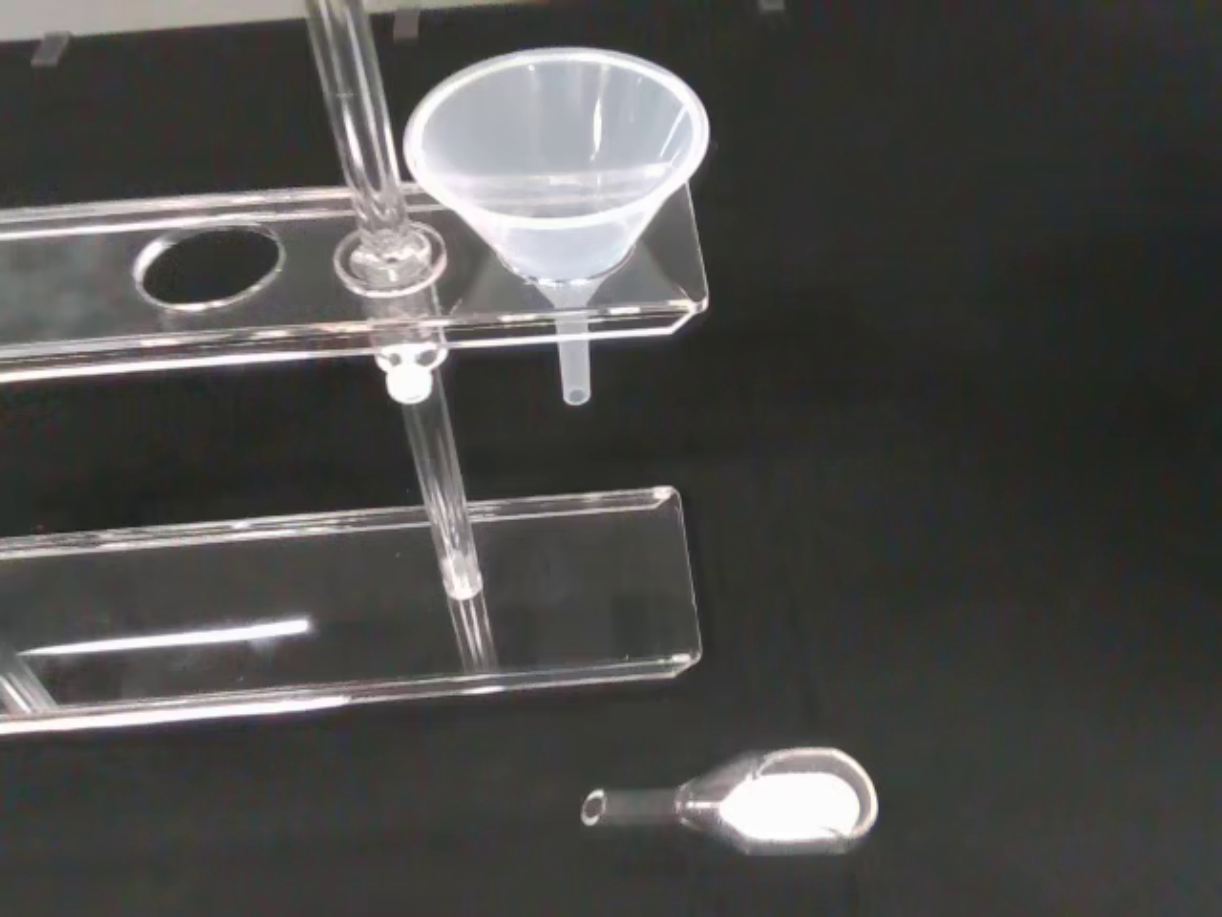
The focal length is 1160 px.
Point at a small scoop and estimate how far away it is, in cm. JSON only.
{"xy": [736, 805], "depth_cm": 43.2}
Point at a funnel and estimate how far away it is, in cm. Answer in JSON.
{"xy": [558, 165], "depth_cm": 37.6}
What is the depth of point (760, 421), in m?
0.577
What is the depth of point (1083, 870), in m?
0.418
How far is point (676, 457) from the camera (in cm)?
56.2
